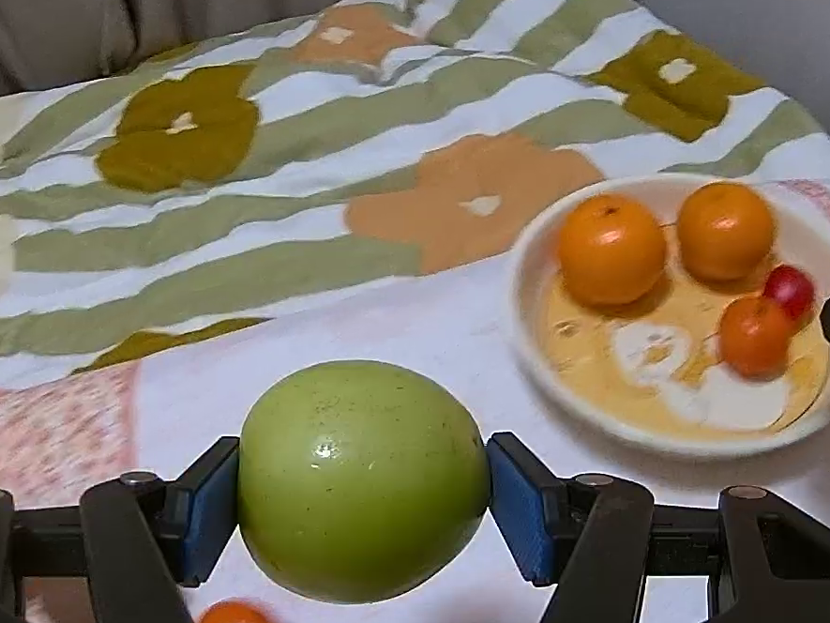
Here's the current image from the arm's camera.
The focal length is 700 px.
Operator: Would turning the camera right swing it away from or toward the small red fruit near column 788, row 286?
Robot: toward
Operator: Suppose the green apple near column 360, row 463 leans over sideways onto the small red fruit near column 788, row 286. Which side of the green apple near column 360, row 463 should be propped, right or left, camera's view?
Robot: right
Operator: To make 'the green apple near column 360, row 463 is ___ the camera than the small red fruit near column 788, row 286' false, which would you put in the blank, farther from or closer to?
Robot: farther from
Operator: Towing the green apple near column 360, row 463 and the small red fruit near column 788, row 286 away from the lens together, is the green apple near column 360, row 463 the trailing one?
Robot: yes
